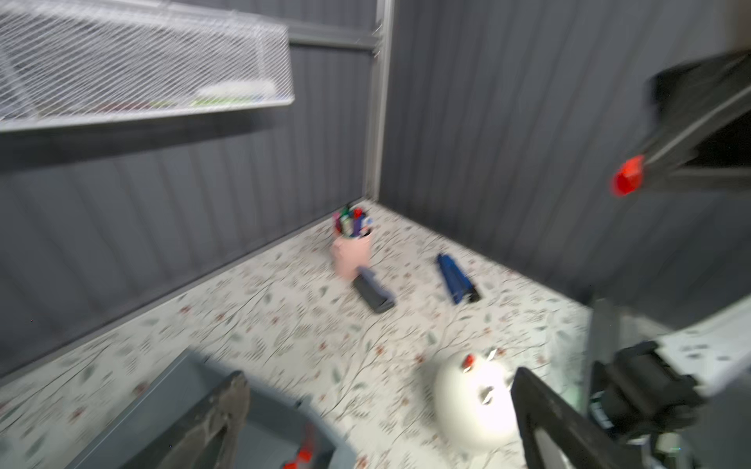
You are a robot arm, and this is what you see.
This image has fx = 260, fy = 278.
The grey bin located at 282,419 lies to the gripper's left.
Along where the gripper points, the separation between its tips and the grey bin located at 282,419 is 137 mm.
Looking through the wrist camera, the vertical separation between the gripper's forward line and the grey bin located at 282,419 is 260 mm down.
